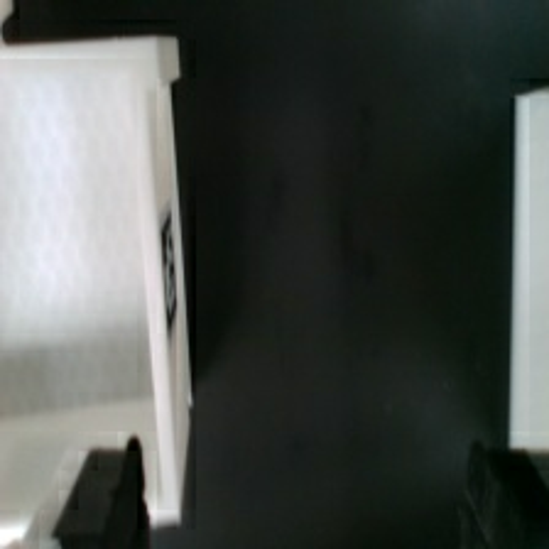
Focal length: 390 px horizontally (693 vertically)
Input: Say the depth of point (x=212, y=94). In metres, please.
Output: 0.144 meters
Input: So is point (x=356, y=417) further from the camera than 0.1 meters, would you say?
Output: yes
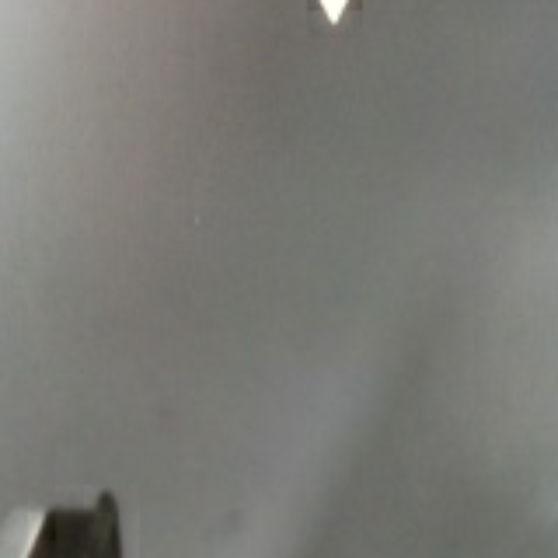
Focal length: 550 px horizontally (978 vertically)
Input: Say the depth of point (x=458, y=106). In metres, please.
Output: 0.150 meters
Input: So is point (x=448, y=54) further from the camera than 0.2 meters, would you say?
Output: no
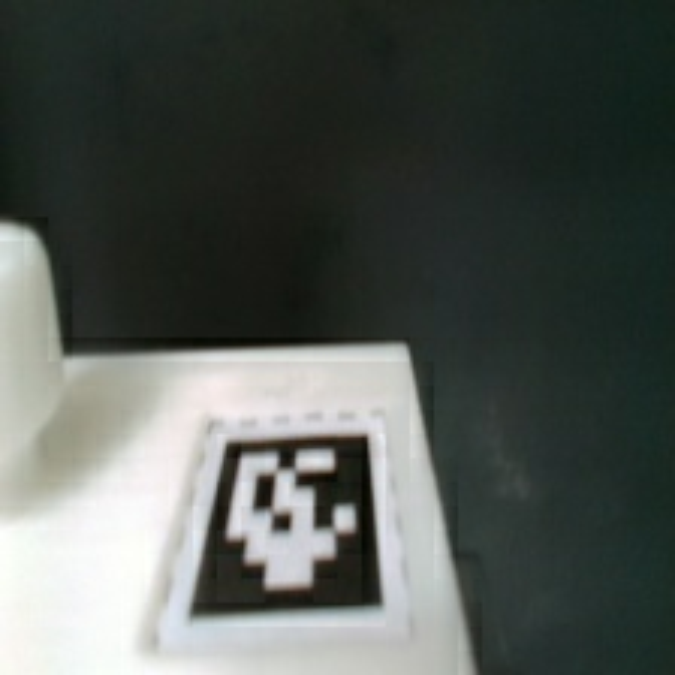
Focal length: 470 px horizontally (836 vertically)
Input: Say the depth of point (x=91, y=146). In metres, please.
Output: 0.125 meters
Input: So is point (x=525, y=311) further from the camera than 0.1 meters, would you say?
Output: yes
